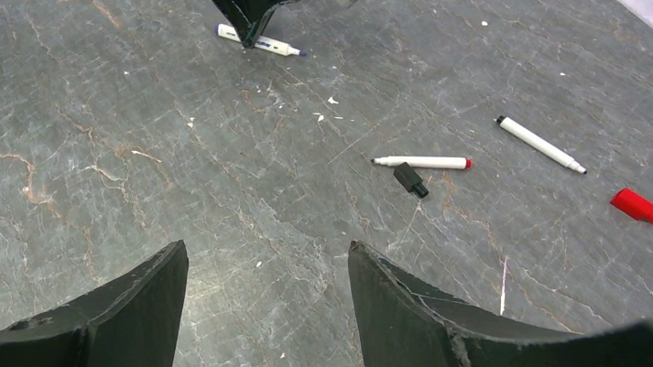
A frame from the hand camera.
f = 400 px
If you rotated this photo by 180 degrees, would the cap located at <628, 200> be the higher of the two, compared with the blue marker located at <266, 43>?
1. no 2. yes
2
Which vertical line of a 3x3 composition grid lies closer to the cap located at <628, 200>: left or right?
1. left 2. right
2
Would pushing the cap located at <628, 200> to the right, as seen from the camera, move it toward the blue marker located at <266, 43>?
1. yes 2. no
2
